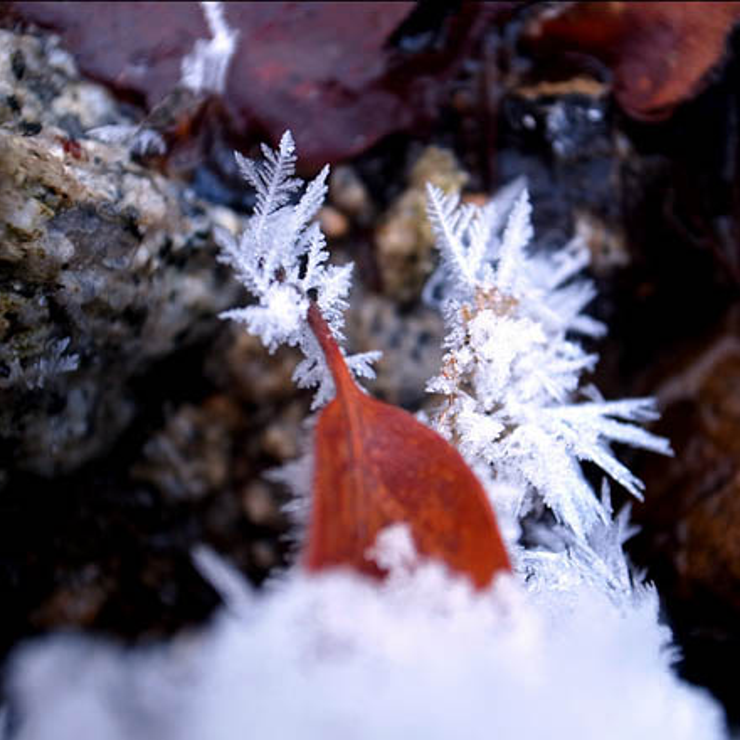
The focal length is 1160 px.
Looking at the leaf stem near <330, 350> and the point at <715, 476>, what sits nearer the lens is the leaf stem near <330, 350>.
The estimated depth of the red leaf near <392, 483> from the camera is 8.2 centimeters.
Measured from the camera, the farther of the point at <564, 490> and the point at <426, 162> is the point at <426, 162>.
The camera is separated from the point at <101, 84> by 11.0 centimeters.
